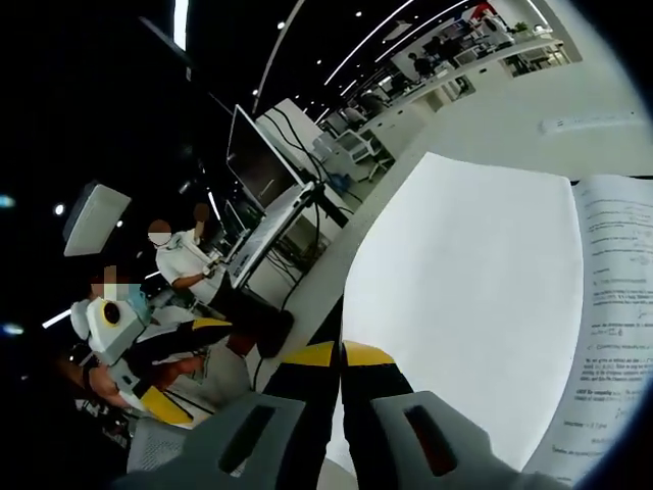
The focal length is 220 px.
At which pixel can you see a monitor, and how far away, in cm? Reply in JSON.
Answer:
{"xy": [260, 153], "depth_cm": 42.7}

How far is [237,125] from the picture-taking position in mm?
392

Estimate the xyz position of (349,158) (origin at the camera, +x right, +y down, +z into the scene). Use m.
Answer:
(0.227, -1.466, 3.227)

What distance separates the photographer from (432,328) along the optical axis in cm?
16.5

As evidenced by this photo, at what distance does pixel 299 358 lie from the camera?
0.291 feet

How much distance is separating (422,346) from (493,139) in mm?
385

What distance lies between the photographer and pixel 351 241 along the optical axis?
0.430 m

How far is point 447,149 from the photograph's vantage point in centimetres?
39.8

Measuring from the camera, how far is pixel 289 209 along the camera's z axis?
1.326 feet

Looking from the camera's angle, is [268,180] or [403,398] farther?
[268,180]

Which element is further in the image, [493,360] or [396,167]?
[396,167]

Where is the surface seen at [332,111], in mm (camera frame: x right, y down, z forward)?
(-78, -3440, 4558)

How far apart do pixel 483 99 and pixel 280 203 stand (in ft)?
2.416

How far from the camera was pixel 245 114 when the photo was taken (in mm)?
349

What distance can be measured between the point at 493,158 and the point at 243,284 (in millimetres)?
481

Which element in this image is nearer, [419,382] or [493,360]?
[493,360]

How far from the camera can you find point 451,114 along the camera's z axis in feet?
1.827

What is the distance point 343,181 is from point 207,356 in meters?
3.668
